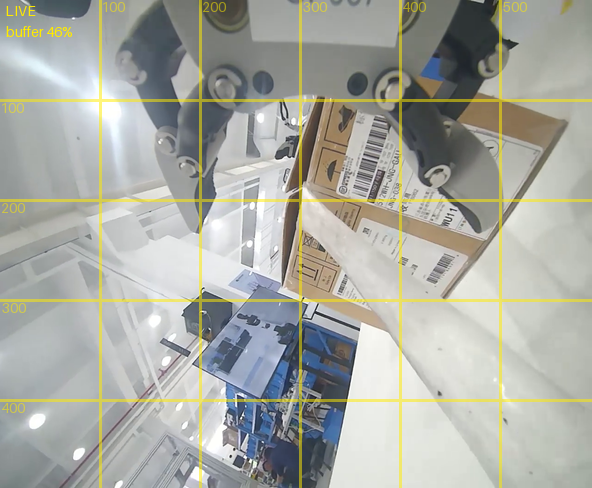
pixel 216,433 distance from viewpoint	5.28 meters
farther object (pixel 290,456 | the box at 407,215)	Pixel 290,456
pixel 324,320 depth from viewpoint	3.74 meters
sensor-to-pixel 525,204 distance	0.15 meters
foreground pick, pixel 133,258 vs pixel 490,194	Pixel 490,194
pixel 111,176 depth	4.16 meters
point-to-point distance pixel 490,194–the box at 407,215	0.11 meters
